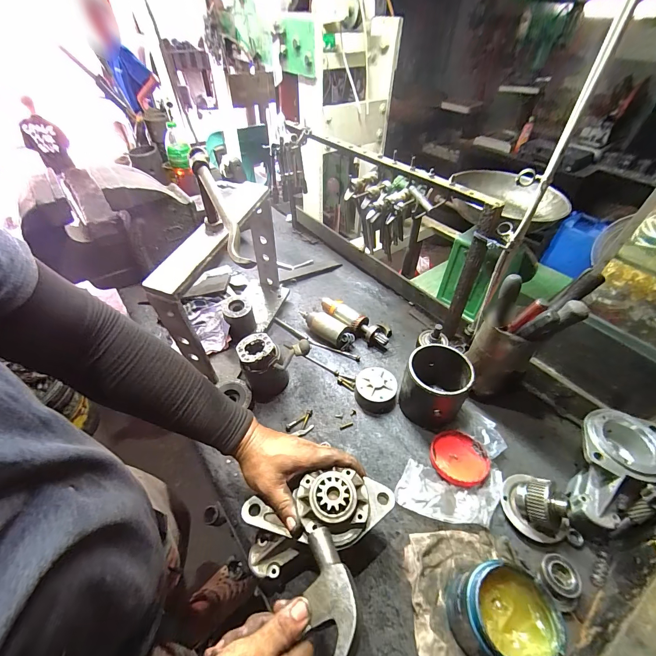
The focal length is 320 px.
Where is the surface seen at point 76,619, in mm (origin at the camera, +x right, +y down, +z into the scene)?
(-204, 236, 258)

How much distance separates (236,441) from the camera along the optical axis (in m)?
0.424

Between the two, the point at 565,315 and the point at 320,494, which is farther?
the point at 565,315

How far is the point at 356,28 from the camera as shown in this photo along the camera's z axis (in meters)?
0.905

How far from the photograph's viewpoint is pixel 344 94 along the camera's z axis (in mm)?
1347

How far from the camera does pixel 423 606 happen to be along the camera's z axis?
40.5cm

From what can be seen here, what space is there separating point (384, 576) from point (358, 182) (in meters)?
0.688

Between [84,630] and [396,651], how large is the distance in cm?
33.7

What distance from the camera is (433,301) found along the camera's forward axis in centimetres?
78.4

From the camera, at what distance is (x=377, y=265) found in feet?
2.998

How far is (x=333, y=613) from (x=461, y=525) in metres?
0.249

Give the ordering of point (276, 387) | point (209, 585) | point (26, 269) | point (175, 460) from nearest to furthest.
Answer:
point (26, 269) → point (276, 387) → point (209, 585) → point (175, 460)

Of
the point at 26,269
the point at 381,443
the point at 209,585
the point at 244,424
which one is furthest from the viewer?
the point at 209,585

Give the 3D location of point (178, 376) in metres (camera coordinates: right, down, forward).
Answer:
(-0.189, 0.060, 0.402)

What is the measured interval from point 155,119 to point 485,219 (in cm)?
131.0

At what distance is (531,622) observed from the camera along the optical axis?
1.129 ft

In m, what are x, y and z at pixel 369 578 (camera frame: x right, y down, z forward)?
(0.056, 0.339, 0.432)

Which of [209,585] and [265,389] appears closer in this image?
[265,389]

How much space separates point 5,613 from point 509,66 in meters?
3.010

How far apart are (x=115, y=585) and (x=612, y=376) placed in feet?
2.564

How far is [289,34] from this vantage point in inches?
32.82

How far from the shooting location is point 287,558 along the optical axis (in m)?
0.407
